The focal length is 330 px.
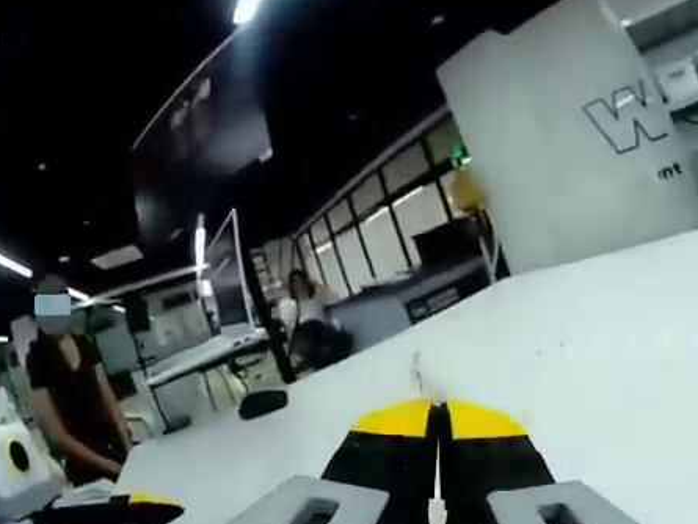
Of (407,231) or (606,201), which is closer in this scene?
(606,201)

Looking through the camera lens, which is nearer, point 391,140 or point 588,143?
point 588,143

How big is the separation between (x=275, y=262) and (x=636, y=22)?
5.22m

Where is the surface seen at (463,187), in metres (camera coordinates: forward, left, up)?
(2.538, -0.919, 0.611)

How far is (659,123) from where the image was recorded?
54.67 inches

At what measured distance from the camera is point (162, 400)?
10.667ft

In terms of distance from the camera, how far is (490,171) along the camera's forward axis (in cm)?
265.1

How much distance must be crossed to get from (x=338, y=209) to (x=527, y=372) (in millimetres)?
5274

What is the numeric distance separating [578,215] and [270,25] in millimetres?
2739

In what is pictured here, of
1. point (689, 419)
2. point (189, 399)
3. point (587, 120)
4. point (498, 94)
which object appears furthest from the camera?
point (189, 399)

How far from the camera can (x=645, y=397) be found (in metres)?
0.17

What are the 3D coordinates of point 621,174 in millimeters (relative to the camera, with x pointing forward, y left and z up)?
(1742, -1941, 639)

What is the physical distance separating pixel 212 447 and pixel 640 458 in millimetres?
531

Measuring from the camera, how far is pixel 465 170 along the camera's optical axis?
100.00 inches

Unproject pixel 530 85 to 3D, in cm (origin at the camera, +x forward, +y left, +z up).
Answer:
(215.5, -142.9, 148.3)

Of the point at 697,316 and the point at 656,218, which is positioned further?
the point at 656,218

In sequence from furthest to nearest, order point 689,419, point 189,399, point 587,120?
point 189,399 > point 587,120 > point 689,419

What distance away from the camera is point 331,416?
1.442 ft

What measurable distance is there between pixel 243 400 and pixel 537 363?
0.50 metres

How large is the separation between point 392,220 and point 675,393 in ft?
15.14

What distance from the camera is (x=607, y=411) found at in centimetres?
18.4

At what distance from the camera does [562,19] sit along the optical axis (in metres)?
1.74

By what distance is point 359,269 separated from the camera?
5359 mm
